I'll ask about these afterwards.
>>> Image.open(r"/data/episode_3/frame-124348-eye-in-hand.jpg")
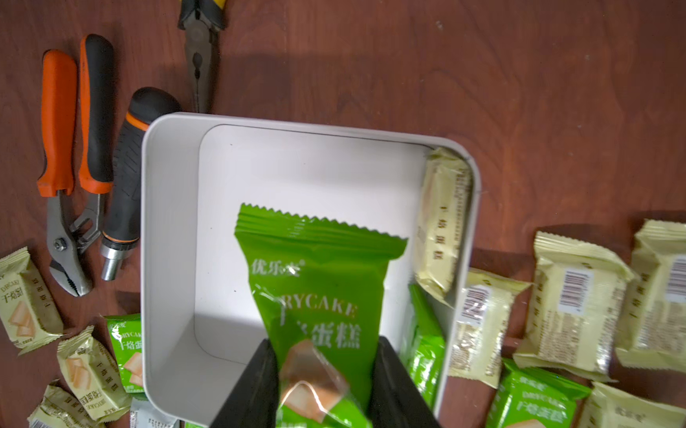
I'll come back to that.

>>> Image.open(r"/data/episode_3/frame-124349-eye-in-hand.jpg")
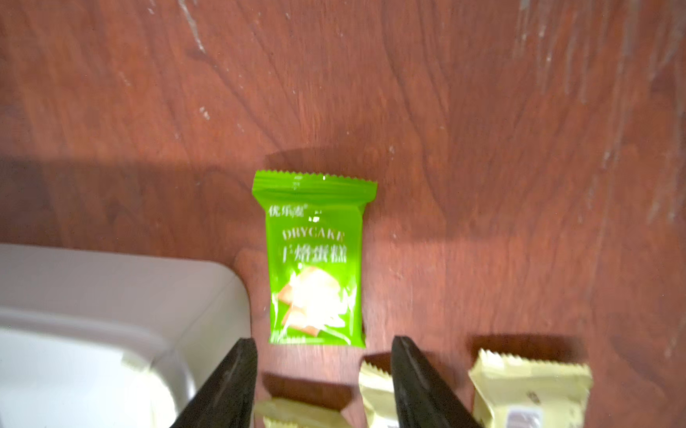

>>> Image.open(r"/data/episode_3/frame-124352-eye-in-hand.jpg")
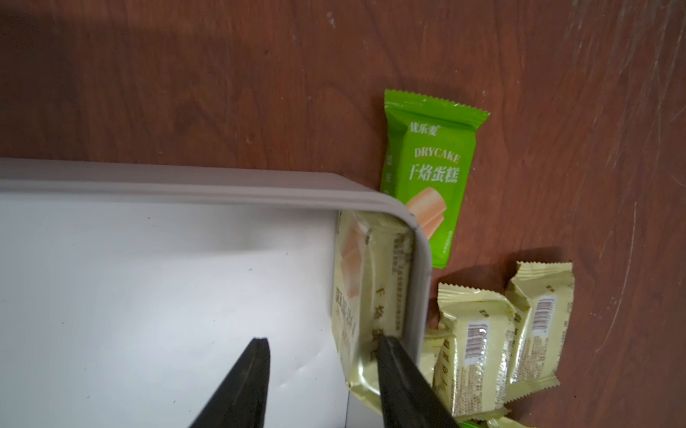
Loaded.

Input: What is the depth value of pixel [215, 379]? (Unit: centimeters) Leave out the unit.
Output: 13.7
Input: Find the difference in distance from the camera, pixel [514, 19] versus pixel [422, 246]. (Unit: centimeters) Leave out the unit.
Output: 5.8
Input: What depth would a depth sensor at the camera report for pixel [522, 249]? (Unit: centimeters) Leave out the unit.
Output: 18.8
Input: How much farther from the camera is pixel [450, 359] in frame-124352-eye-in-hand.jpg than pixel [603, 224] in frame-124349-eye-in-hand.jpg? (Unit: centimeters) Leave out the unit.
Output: 4.7
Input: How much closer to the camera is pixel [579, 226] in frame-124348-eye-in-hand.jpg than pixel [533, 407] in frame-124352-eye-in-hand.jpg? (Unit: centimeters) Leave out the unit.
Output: 4.2
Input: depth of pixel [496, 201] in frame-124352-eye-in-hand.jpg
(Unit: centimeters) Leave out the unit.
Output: 17.2
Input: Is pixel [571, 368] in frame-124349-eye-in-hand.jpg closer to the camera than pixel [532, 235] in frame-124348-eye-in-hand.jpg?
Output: Yes.
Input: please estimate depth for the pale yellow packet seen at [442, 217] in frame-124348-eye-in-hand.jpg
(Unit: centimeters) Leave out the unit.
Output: 14.5
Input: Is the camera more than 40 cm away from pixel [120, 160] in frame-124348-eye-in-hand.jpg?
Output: No.
